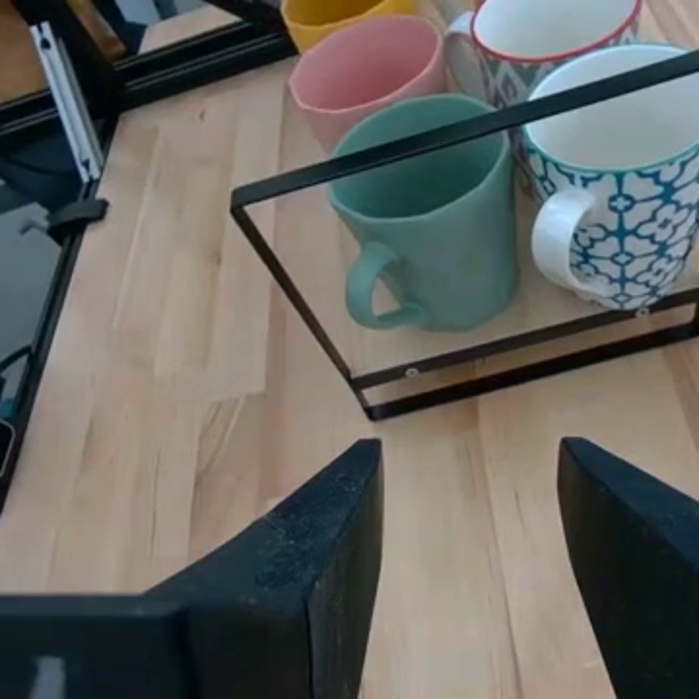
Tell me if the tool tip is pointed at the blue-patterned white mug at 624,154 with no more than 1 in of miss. no
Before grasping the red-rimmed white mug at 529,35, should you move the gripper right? yes
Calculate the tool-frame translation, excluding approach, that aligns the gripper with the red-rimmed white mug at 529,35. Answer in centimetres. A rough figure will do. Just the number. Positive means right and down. 5, -10
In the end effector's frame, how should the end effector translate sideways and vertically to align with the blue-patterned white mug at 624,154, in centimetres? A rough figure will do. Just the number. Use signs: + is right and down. 7, -4
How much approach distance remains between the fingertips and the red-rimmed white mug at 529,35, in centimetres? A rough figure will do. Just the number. 30
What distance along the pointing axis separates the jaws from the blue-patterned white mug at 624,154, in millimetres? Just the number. 162
